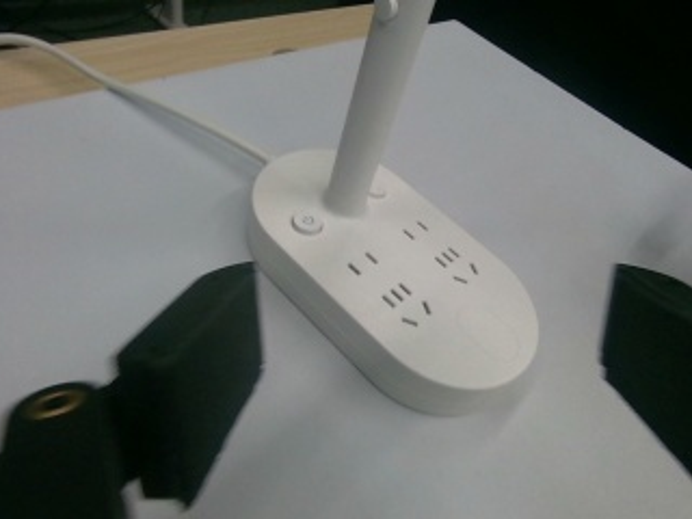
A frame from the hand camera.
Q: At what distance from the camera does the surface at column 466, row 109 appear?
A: Around 43.5 cm.
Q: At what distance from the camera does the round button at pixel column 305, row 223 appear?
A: Around 24.4 cm.
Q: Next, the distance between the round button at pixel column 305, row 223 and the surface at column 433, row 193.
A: Around 13.2 cm.
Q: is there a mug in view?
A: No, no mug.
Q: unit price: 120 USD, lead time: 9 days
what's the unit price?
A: 120 USD
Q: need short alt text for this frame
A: White power-outlet base with an upright post, seen between two dark gripper fingers.
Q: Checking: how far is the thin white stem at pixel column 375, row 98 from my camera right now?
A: Around 20.5 cm.
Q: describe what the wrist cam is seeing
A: A white rounded device with outlet slots and an upright post sits on a pale surface, with a cable running off to the upper left. Dark gripper fingers show at the left and right edges. The background has a strip of light wood and some dark areas.
